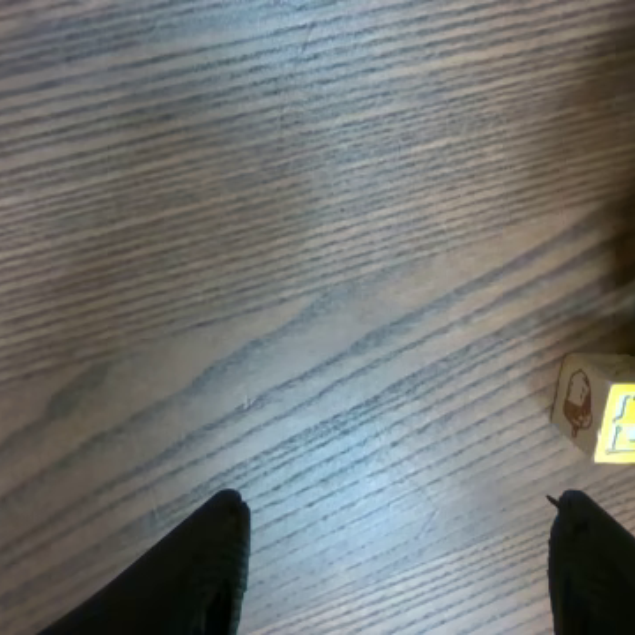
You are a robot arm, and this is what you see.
Question: In 3D, how far are the fingertips from the end block located at <628, 420>?
a: 0.128 metres b: 0.068 metres
Answer: a: 0.128 metres

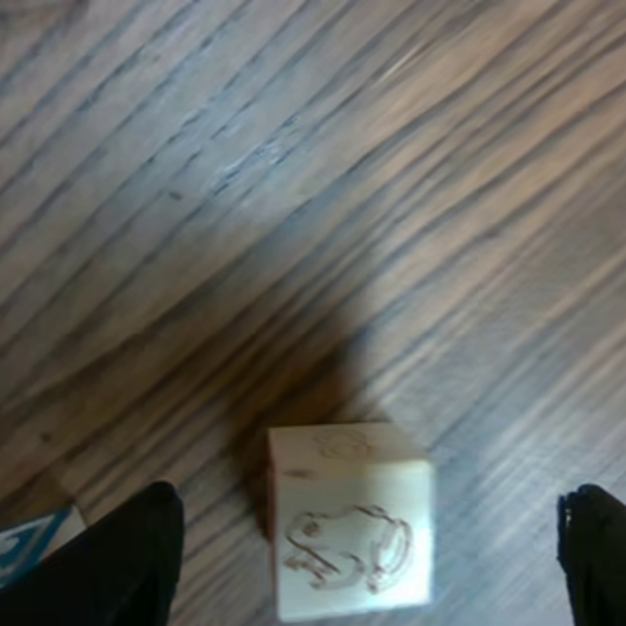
Question: In 3D, how far are the fingertips from the pale wooden block?
a: 0.055 metres b: 0.015 metres c: 0.029 metres
Answer: b: 0.015 metres

